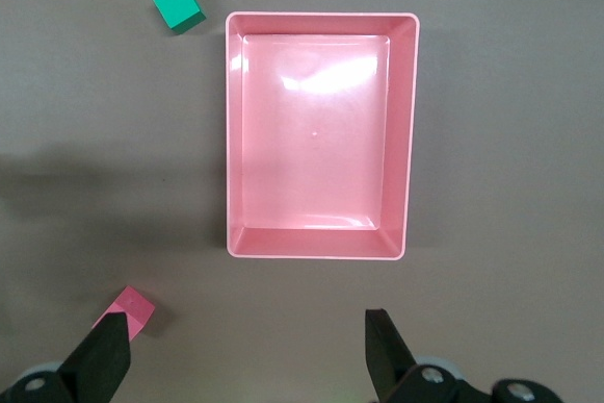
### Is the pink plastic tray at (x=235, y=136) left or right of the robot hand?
left

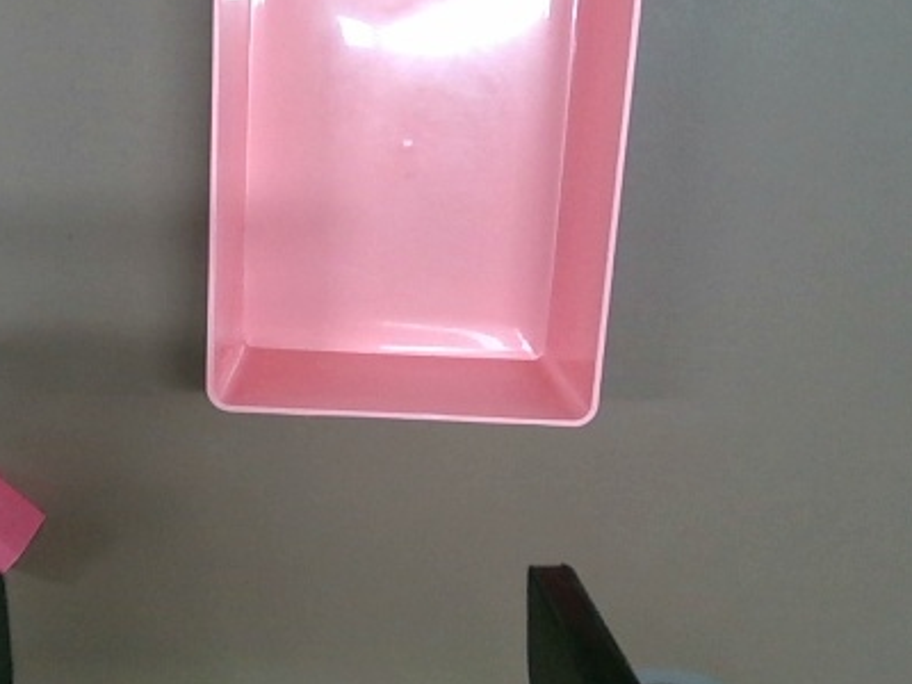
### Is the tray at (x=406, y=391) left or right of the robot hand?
right

